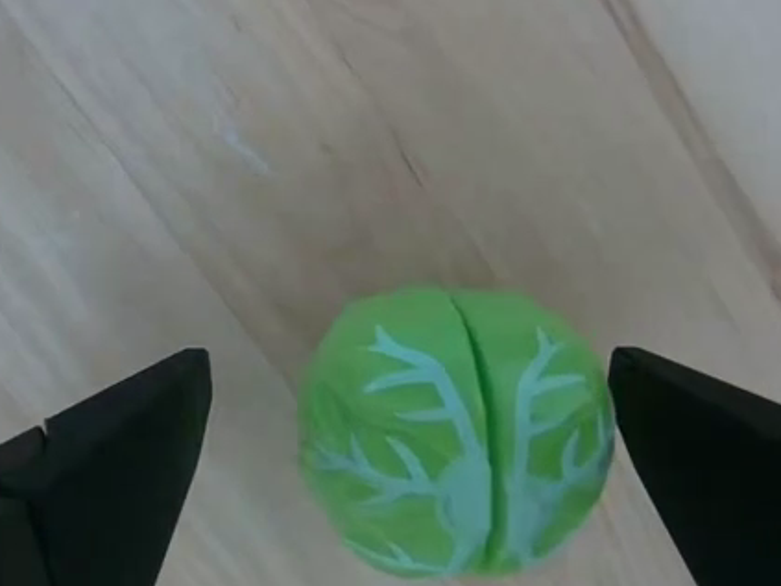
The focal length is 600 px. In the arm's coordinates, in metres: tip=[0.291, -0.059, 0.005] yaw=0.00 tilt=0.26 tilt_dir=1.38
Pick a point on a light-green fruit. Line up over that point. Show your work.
Light-green fruit: pixel (456, 420)
Spot straight below the gripper: (416, 380)
Error right in the picture ≈ 0.003 m
Error up in the picture ≈ 0.001 m
Picture right, in the arm's axes = (cos(yaw), sin(yaw)) = (cos(0.00), sin(0.00)) = (1.000, 0.000)
Picture up, in the arm's axes = (-sin(yaw), cos(yaw)) = (0.000, 1.000)
Move = error right × picture right + error up × picture up = 0.003 × (1.000, 0.000) + 0.001 × (0.000, 1.000) = (0.003, 0.001) m
Target = tip + move = (0.291, -0.059) + (0.003, 0.001) = (0.294, -0.058) m
Length of the move = √(0.003² + 0.001²) = 0.003 m
Lined up to begin with (within 0.02 m)? 0.003 < 0.02, so yes
